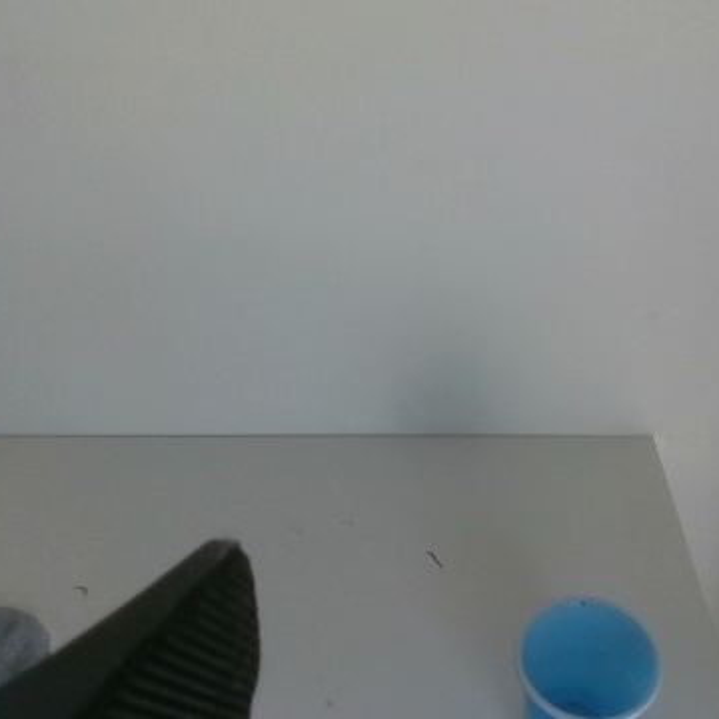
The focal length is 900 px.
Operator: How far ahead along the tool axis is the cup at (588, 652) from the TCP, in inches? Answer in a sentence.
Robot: Counting only the direction the gripper points, the cup at (588, 652) is ahead of the jaw tips by 11.5 inches.
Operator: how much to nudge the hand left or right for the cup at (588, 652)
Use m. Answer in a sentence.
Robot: The arm's lateral step to align the jaws with the cup at (588, 652) is 0.047 metres to the right.
